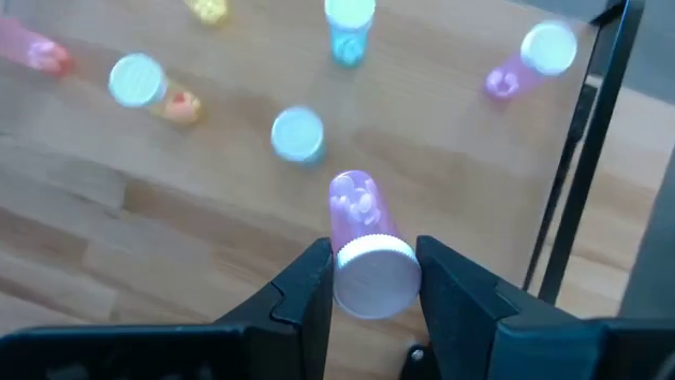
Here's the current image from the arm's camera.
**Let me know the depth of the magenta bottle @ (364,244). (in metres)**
0.092 m or so.

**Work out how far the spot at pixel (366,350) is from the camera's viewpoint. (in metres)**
0.390 m, roughly.

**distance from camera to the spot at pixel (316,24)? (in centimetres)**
The depth is 24.5 cm.

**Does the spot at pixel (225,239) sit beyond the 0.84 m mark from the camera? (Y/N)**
N

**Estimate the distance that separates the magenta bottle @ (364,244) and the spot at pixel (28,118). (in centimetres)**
27.8 cm

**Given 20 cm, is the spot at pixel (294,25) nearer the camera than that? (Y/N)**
N

